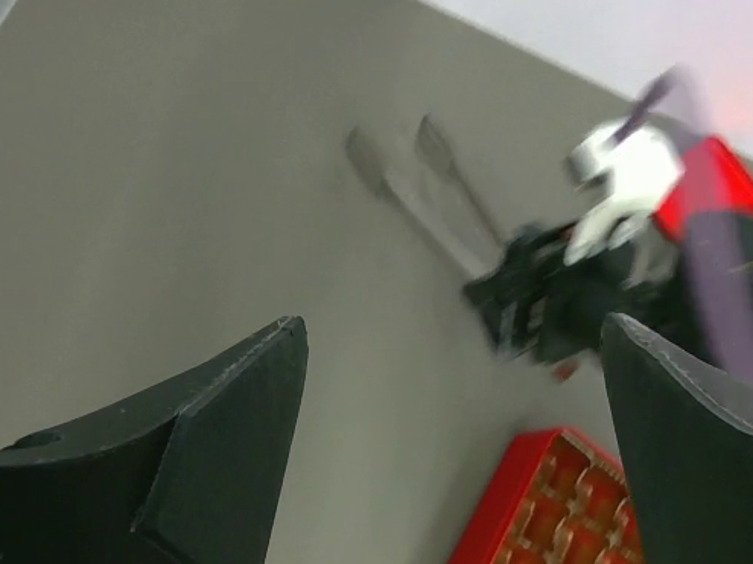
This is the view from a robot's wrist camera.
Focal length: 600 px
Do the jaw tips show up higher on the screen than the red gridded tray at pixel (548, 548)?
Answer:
Yes.
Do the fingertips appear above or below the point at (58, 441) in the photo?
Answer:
In the photo, the fingertips are above the point at (58, 441).
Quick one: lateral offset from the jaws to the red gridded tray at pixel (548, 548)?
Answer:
The lateral shift required before the jaws line up with the red gridded tray at pixel (548, 548) is 7.7 centimeters to the right.
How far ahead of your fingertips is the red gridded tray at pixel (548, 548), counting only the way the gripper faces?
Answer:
To be level with the red gridded tray at pixel (548, 548), the gripper must still advance 4.2 centimeters.
